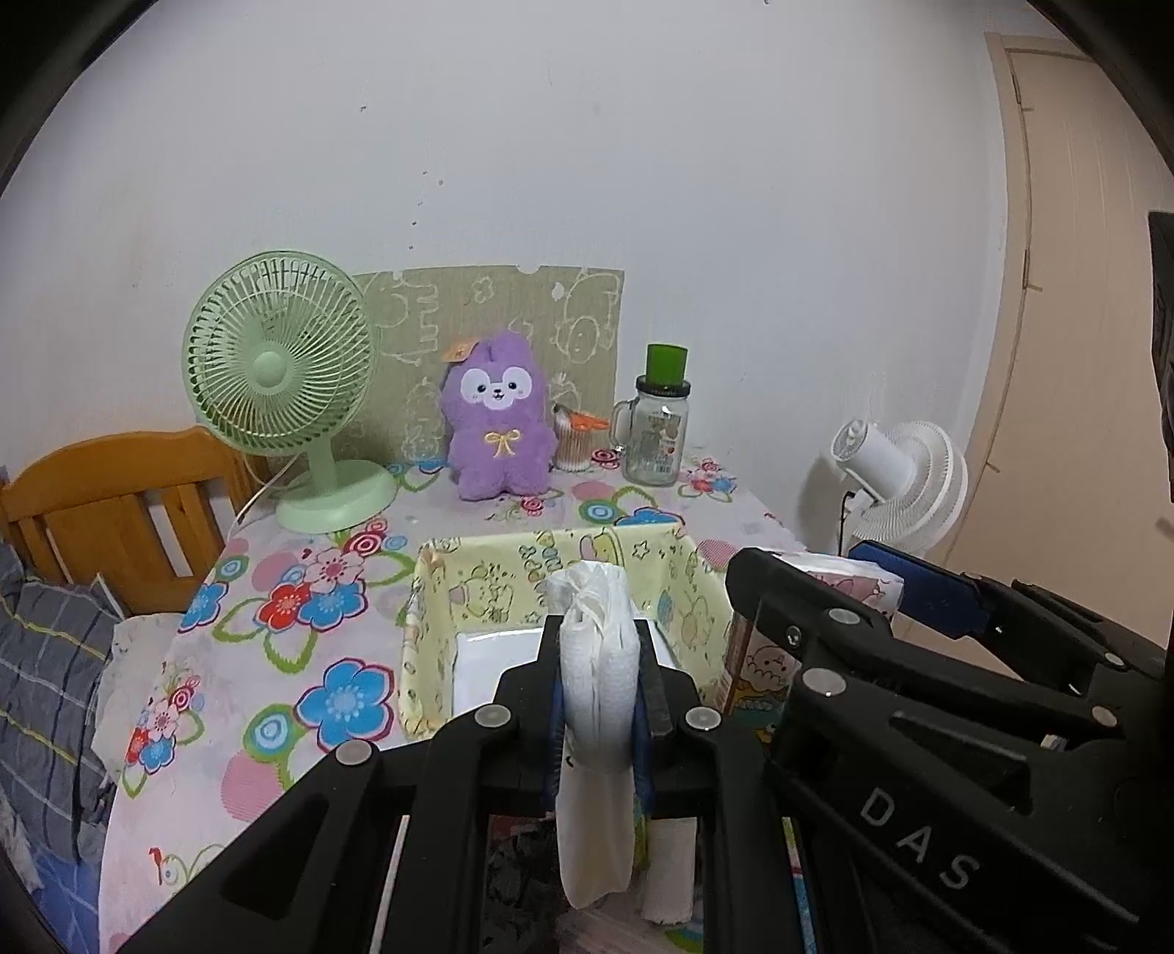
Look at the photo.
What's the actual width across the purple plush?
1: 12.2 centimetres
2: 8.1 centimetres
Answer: 1
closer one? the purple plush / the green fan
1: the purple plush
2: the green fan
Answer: 2
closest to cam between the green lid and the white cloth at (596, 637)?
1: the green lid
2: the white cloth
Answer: 2
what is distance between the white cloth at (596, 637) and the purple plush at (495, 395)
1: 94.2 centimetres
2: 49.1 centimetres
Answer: 2
